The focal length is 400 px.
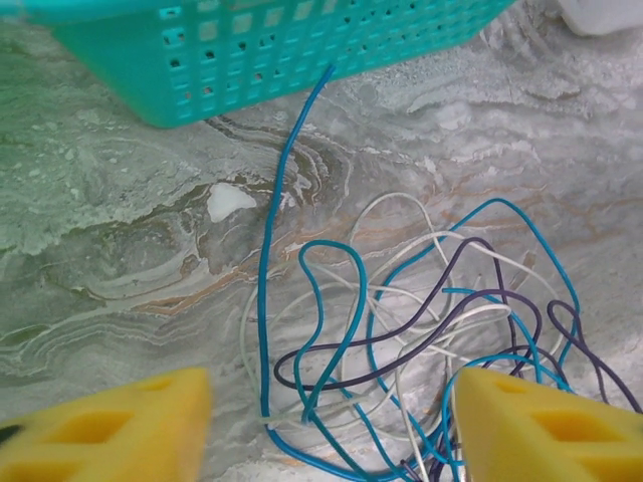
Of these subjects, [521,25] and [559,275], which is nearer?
[559,275]

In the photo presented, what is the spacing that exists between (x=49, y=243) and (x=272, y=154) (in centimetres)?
10.2

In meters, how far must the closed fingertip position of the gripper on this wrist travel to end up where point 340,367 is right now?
0.075

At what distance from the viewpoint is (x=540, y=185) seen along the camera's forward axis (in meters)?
0.215

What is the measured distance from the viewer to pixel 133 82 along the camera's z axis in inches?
5.19

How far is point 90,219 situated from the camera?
16.6cm

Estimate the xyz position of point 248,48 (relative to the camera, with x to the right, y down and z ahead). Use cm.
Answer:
(-2.7, -6.8, 13.7)

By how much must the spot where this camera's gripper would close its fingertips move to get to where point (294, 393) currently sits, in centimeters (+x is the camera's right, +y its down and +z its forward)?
(-1.4, 2.6, 6.6)

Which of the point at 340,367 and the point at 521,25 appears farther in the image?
the point at 521,25

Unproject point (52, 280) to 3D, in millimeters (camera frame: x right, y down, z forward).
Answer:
(-109, 16, 156)

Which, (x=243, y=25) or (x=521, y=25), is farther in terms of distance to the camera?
(x=521, y=25)

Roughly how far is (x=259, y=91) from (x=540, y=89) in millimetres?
172

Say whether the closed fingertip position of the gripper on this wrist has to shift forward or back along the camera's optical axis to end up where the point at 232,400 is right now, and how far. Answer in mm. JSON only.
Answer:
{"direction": "forward", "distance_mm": 62}

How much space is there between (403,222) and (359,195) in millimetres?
25

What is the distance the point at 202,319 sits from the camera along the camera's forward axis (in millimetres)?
162

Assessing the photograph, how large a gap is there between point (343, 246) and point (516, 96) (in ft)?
0.478

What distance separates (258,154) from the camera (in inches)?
7.47

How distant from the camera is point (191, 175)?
18.0 cm

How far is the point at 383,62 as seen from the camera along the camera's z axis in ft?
0.678

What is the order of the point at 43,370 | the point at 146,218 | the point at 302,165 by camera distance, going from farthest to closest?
the point at 302,165, the point at 146,218, the point at 43,370

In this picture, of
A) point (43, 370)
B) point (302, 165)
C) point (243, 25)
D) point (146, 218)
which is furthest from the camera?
point (302, 165)

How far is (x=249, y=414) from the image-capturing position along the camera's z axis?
154 mm

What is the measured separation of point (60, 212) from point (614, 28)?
1.073ft

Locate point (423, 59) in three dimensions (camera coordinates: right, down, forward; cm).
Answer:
(5.6, -10.6, 22.7)

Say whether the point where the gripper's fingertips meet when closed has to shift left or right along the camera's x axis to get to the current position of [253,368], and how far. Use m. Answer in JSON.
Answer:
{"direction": "left", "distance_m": 0.031}

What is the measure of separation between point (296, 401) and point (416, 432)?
2.04 inches

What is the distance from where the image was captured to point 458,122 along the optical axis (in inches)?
8.57
